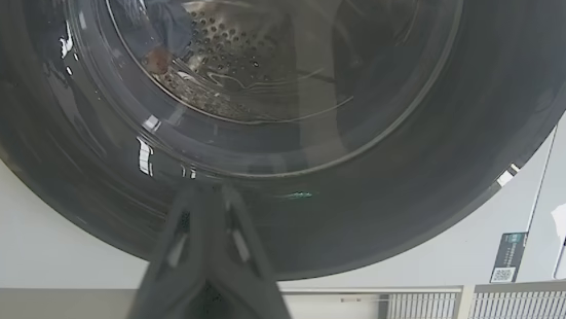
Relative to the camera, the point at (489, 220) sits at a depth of 48.4 cm.
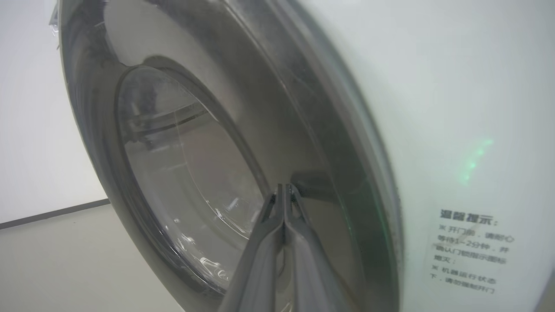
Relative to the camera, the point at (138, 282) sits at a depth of 79.5 cm.
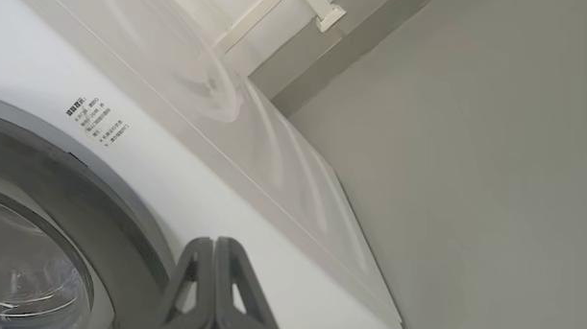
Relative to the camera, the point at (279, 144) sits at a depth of 71.3 cm.
